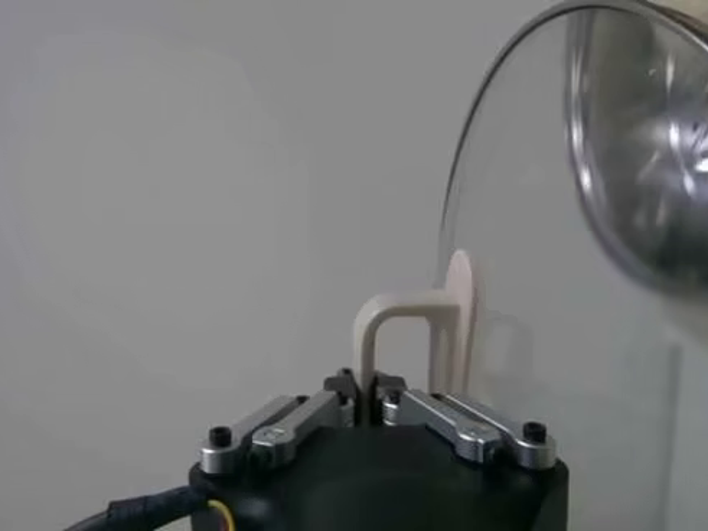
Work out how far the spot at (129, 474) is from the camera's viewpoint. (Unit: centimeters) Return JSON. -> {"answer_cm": 66.8}
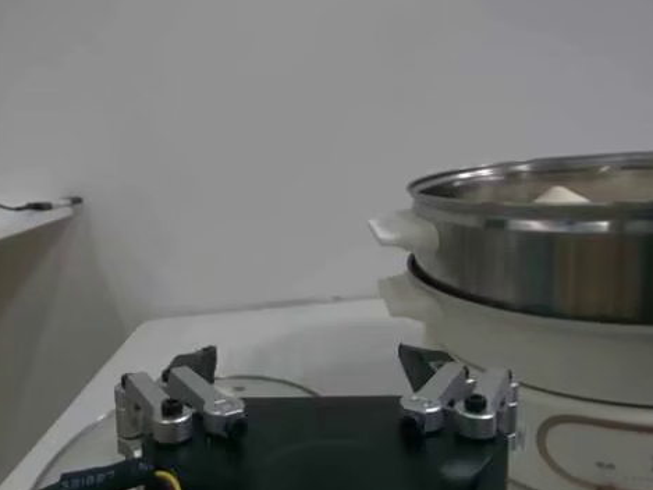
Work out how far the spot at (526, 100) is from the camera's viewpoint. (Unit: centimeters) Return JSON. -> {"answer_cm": 71.5}
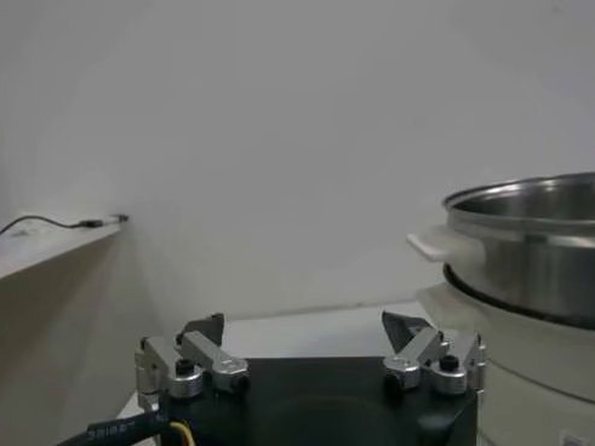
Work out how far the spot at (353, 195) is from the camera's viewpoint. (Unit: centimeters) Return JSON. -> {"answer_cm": 70.7}
